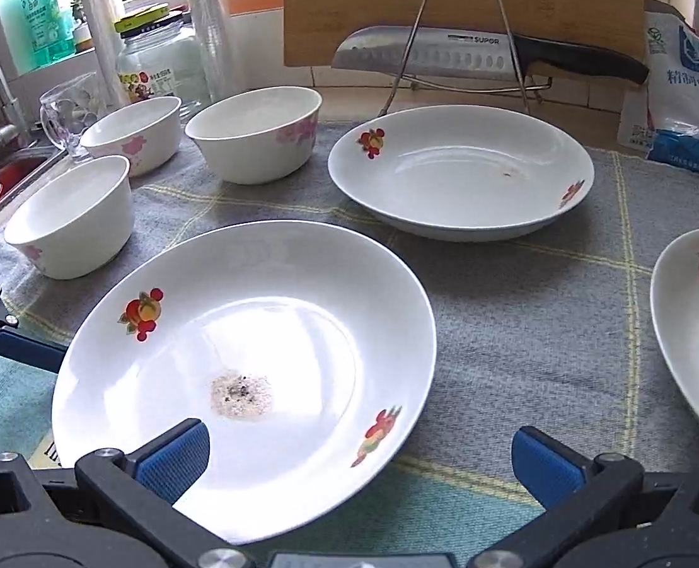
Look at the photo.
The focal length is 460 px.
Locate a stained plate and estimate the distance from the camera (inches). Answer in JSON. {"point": [246, 326], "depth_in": 9.5}
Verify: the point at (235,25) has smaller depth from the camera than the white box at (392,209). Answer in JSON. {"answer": null}
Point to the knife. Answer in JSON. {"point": [479, 52]}
